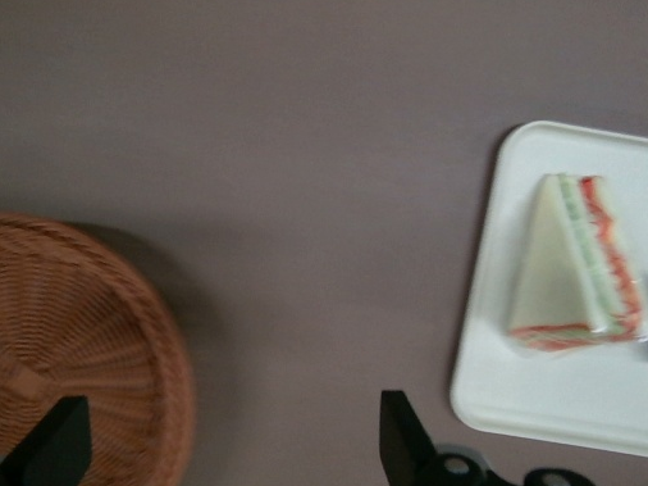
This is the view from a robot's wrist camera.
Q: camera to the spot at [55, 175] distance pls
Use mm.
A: 407 mm
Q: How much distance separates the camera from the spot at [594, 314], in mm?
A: 334 mm
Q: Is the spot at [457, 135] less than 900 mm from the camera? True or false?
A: true
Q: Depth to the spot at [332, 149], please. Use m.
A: 0.41 m
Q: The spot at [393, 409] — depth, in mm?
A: 133 mm
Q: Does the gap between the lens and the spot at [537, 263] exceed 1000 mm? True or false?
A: false
